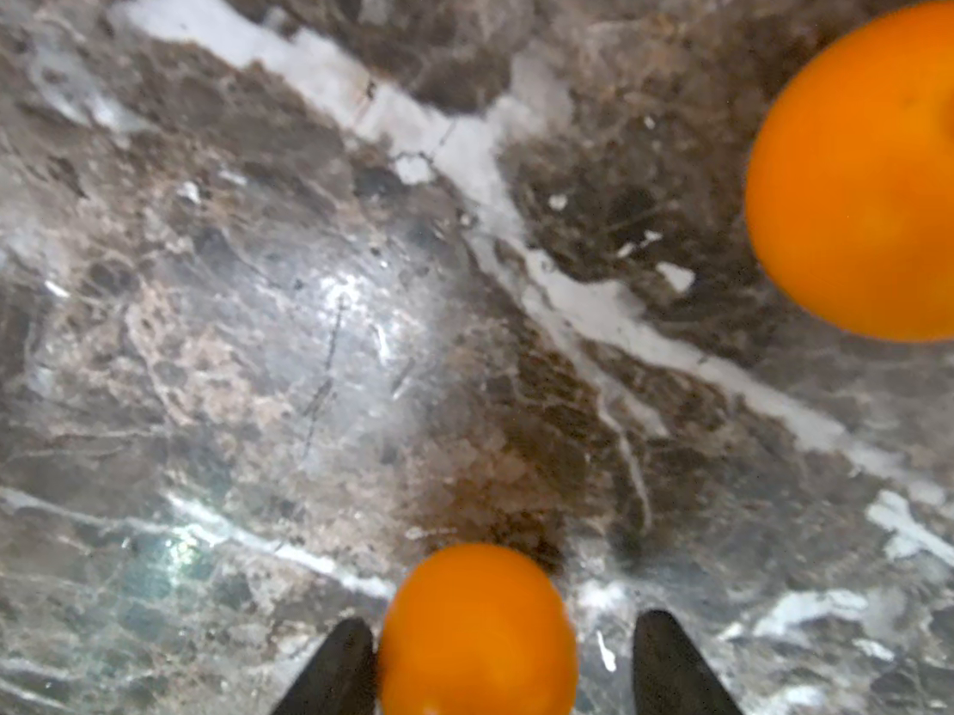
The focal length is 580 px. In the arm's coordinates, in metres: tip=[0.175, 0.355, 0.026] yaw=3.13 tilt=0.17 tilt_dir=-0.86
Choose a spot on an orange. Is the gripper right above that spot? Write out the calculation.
Orange: pixel (477, 685)
Going straight down, the gripper lands at: (508, 648)
Offset right in the picture ≈ -0.003 m
Offset up in the picture ≈ 0.005 m (measured parallel to the ground, though from here the point appears below the landing spot)
Picture right, in the arm's axes = (cos(yaw), sin(yaw)) = (cos(3.13), sin(3.13)) = (-1.000, 0.012)
Picture up, in the arm's axes = (-sin(yaw), cos(yaw)) = (-0.012, -1.000)
Move = offset right * picture right + offset up * picture up = -0.003 * (-1.000, 0.012) + 0.005 * (-0.012, -1.000) = (0.003, -0.005) m
Target = tip + move = (0.175, 0.355) + (0.003, -0.005) = (0.178, 0.350) m
Distance to move = sqrt(0.003^2 + (-0.005)^2) = 0.006 m
Lined up (within 0.02 m)? 0.006 < 0.02, so yes
